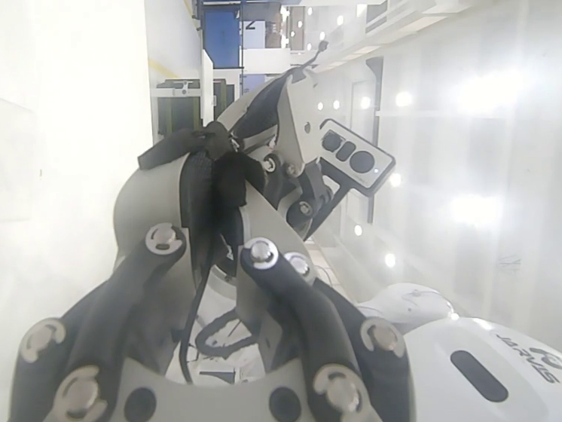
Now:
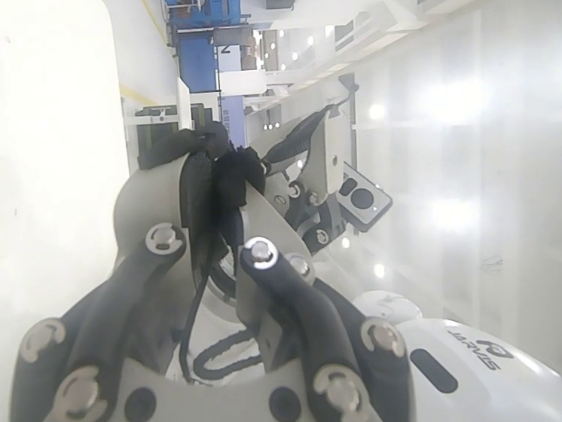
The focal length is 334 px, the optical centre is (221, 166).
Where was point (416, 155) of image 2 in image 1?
[441, 147]
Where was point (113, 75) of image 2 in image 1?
[141, 39]
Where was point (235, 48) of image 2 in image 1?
[260, 24]
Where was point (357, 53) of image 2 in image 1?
[389, 36]
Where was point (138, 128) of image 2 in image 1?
[159, 101]
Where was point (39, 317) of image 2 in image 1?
[60, 283]
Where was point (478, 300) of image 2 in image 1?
[490, 298]
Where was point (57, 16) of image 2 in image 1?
out of view
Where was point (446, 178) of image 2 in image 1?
[470, 172]
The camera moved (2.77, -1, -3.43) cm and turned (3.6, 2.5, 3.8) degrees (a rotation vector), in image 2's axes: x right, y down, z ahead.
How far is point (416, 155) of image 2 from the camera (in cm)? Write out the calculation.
Same point in image 1: (441, 147)
Lens distortion: small
With the camera's turn undone = (441, 147) rotated by (-3.6, -2.5, -3.8) degrees = (419, 155)
Shift in x = 419 - 416 = 3 px, too small to triangulate
Estimated depth: about 503.1 cm
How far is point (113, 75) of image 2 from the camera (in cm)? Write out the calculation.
Same point in image 1: (141, 39)
Lens distortion: small
With the camera's turn undone = (141, 39) rotated by (-3.6, -2.5, -3.8) degrees = (120, 67)
Shift in y = 67 - 75 = -8 px, too small to triangulate
Estimated depth: about 80.7 cm
